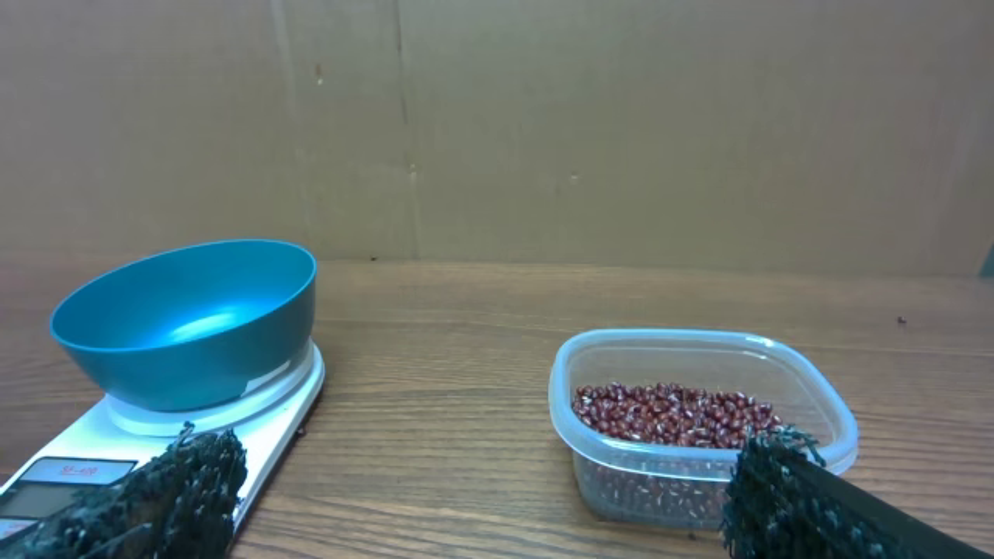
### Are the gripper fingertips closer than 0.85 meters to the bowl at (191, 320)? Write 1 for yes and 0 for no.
1

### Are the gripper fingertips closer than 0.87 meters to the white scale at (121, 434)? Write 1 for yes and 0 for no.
1

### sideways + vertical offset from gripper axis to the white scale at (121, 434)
left: 0.250 meters / down: 0.164 meters

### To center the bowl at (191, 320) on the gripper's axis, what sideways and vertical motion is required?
left: 0.255 meters / down: 0.137 meters

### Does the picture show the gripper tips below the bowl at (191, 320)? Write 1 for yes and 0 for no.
1

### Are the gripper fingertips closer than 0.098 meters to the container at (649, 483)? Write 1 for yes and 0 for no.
0

